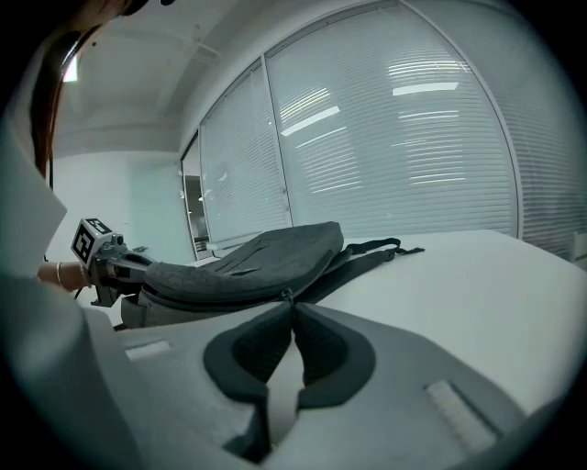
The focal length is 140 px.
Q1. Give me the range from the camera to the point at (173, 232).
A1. 168.0 cm

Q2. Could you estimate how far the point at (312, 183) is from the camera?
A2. 65.1 cm

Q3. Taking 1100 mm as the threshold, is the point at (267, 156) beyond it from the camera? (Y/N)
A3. N

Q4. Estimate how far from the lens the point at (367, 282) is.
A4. 21.6 cm

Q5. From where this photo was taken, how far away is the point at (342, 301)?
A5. 18.2 cm

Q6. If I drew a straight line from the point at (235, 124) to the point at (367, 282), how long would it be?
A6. 134.7 cm

